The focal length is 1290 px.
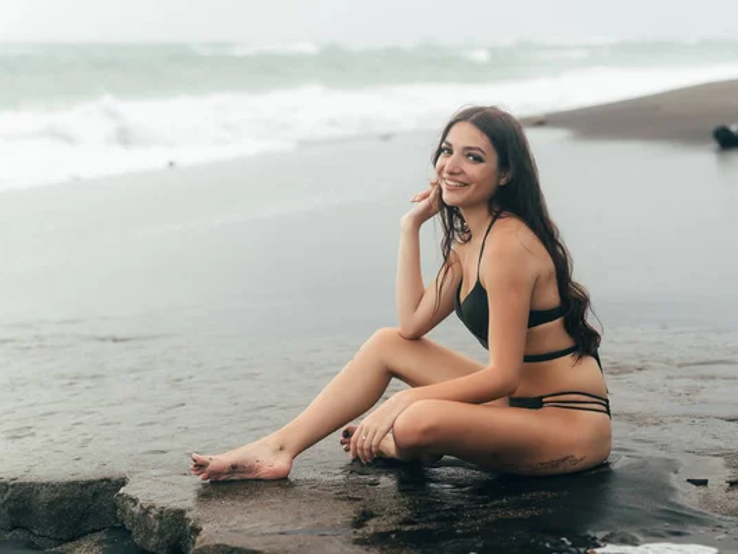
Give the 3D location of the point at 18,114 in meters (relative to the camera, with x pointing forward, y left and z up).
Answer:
(24.84, 6.74, 3.13)

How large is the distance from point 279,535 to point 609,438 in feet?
4.35

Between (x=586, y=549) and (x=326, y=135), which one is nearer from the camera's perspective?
(x=586, y=549)

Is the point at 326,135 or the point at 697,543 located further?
the point at 326,135

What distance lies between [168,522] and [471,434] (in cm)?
105

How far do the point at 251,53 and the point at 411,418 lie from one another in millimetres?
48756

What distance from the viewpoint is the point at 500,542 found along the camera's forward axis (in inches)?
151

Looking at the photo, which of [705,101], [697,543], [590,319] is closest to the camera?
[697,543]

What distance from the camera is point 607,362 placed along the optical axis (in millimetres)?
6446

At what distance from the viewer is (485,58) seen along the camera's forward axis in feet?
180

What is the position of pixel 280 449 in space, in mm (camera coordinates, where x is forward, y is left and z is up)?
(4698, 323, -628)

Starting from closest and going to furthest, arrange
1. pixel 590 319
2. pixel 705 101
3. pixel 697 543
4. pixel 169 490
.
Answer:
pixel 697 543 < pixel 169 490 < pixel 590 319 < pixel 705 101

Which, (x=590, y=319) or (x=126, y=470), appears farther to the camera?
(x=590, y=319)

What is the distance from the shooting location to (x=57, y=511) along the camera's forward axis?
15.4 feet

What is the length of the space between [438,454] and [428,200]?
3.22 ft

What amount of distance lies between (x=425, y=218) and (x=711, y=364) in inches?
78.8

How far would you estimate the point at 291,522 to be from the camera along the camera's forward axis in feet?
13.4

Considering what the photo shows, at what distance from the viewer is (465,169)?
4.58m

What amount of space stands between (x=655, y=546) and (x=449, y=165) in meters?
1.56

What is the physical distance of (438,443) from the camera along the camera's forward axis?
172 inches

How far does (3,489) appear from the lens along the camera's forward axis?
15.7 feet

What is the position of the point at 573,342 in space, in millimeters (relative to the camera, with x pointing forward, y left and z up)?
(4568, -727, -233)

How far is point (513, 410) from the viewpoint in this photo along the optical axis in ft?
14.6
